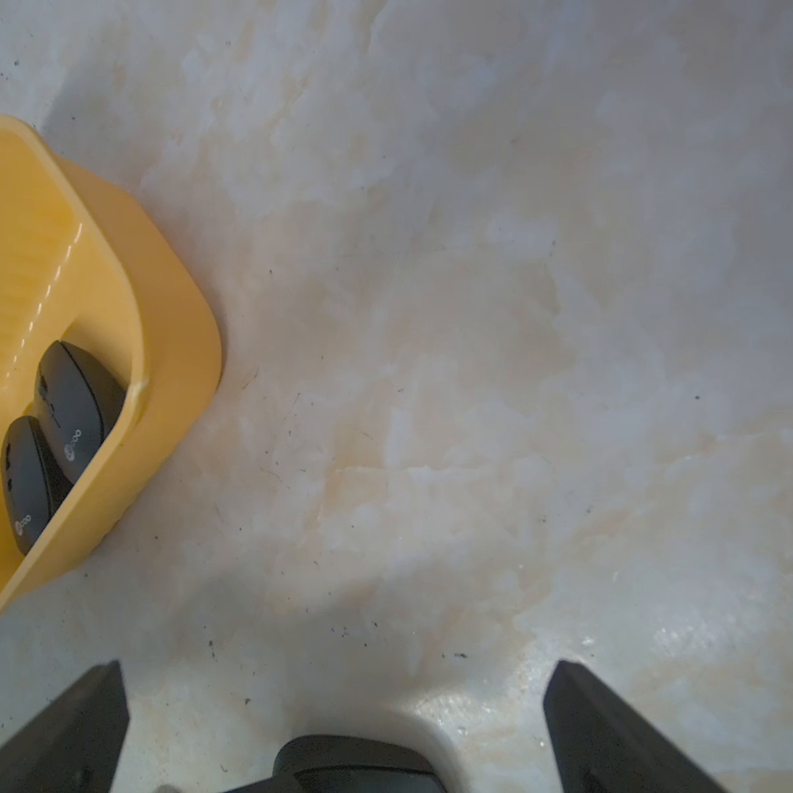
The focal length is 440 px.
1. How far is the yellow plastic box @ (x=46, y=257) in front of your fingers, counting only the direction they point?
Only counting the approach direction, the yellow plastic box @ (x=46, y=257) is forward of the fingertip plane by 0.219 meters.
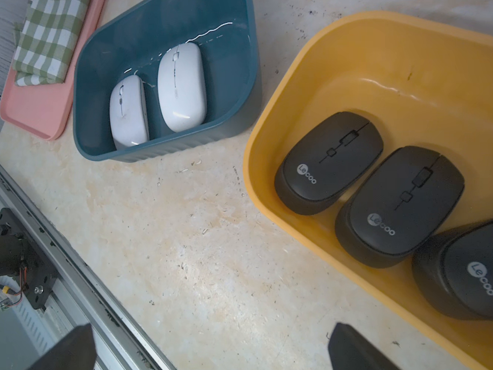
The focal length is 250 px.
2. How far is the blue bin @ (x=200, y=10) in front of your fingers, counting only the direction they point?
Only counting the approach direction, the blue bin @ (x=200, y=10) is forward of the fingertip plane by 0.283 meters.
